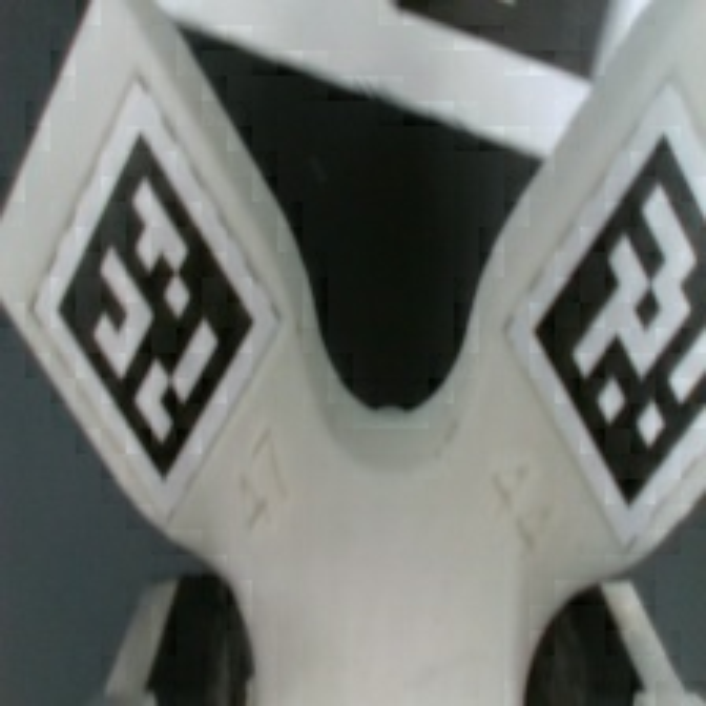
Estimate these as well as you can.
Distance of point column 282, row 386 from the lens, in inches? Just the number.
2.6
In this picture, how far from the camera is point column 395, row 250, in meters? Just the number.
0.122
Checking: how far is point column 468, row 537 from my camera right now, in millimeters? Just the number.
71
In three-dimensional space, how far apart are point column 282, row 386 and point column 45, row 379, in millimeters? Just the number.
96
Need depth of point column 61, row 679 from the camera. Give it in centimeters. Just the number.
14.6
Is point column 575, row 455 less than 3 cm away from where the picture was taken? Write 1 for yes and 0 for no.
0
